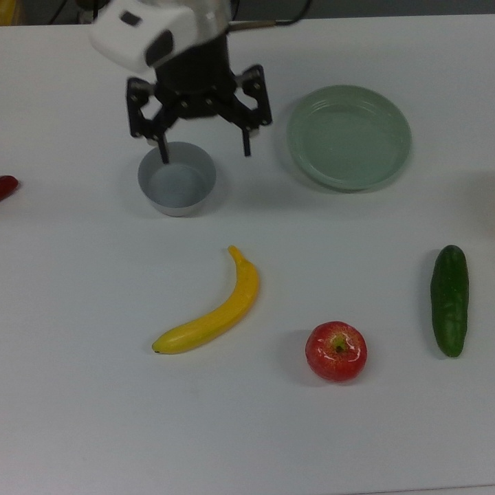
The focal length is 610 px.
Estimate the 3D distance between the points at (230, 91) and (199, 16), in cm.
11.0
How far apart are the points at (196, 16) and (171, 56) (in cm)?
5.0
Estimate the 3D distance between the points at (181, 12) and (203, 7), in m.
0.021
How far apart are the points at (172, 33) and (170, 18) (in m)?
0.014
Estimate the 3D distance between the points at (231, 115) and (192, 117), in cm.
4.2
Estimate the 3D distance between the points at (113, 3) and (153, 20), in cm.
4.9
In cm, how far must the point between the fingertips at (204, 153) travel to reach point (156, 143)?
5.7
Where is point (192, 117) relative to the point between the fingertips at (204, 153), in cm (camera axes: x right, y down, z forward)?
-1.1, -2.9, -5.3
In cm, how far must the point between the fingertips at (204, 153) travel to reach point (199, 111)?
7.2
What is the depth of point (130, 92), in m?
0.613
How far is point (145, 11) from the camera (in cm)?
51.1
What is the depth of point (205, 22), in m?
0.526
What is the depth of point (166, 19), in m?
0.503
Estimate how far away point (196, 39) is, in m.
0.534
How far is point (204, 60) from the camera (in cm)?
56.2
